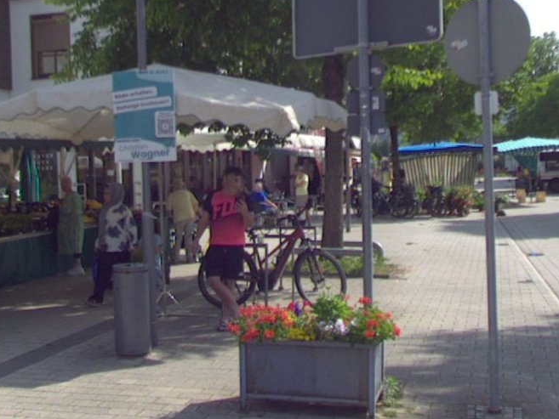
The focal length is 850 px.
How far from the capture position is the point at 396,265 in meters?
14.7

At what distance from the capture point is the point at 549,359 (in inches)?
285

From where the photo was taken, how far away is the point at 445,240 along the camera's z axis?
1949 cm

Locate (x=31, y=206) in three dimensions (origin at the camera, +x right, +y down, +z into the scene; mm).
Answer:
(-4618, -43, 15508)

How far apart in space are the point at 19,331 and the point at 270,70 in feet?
19.6

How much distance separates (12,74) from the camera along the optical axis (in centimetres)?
2258

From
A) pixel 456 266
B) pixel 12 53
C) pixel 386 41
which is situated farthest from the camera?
pixel 12 53

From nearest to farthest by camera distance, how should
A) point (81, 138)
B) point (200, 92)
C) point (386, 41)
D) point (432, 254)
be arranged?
point (200, 92) → point (386, 41) → point (81, 138) → point (432, 254)

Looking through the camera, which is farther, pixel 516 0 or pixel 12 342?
pixel 12 342

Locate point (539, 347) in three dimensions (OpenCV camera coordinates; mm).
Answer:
(2333, 1206, 7775)

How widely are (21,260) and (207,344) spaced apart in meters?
5.64

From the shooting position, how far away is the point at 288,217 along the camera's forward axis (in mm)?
10293

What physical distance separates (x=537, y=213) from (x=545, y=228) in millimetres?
6712

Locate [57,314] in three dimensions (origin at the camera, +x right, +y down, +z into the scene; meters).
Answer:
(-2.63, 1.20, 9.91)

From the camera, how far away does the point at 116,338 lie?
8.35 meters

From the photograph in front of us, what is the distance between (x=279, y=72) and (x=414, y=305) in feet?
14.4

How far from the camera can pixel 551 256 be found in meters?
16.1

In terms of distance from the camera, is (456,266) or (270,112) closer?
(270,112)

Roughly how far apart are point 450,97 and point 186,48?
19.0 metres

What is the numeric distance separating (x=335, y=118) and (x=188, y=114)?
2013 millimetres

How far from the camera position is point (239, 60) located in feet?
43.2

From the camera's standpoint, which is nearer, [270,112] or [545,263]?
[270,112]

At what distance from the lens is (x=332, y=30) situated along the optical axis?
9.64 m
